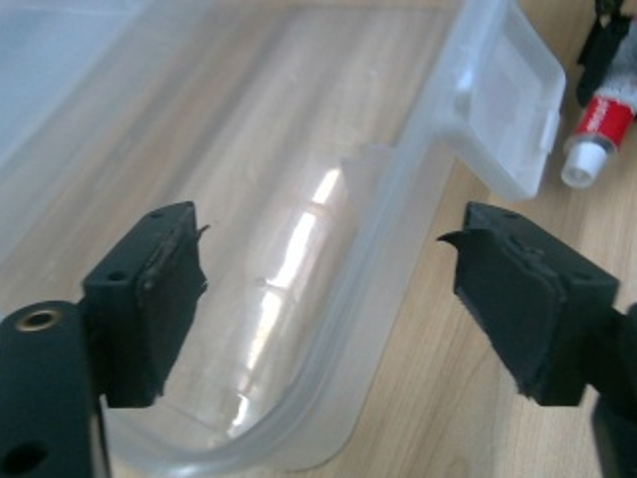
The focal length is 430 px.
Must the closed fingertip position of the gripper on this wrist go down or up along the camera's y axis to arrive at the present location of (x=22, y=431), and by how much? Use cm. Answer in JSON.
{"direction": "down", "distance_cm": 2.1}

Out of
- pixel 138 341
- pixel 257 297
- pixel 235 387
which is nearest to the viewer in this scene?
pixel 138 341

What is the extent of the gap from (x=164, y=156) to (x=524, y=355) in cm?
25.9

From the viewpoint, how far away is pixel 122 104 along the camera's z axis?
12.70 inches

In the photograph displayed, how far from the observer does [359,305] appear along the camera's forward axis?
208 millimetres

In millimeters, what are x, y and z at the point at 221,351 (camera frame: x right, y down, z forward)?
(-47, 55, 209)

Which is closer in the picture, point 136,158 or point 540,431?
point 540,431

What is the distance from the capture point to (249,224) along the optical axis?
24.4cm

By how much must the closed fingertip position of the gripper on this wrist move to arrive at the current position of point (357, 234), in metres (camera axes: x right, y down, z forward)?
(0.015, -0.005, 0.116)

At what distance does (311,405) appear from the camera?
18.9 cm

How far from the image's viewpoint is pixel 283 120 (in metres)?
0.280

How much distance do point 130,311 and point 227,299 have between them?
6.01 inches

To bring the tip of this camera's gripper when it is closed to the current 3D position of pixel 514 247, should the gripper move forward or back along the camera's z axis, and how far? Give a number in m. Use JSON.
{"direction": "back", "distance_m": 0.026}

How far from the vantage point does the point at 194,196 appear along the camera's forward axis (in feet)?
0.862

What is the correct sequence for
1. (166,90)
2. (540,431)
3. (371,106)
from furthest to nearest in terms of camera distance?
(166,90), (371,106), (540,431)

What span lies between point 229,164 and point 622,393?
23.8 centimetres

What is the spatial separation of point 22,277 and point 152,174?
0.333 ft

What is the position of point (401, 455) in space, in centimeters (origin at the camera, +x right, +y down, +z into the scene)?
(3.3, 8.6, 17.3)

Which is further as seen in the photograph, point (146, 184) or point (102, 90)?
point (102, 90)

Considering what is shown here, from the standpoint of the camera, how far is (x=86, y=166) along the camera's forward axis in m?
0.295

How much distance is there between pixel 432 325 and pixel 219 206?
137mm

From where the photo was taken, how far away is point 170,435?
0.635 ft

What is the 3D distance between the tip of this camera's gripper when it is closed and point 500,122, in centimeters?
8.7

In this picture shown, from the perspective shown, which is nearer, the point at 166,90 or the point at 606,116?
the point at 606,116

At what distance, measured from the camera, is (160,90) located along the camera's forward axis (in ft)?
1.055

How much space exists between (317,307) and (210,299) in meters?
0.058

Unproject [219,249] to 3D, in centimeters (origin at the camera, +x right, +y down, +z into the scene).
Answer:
(-5.5, 0.6, 23.9)
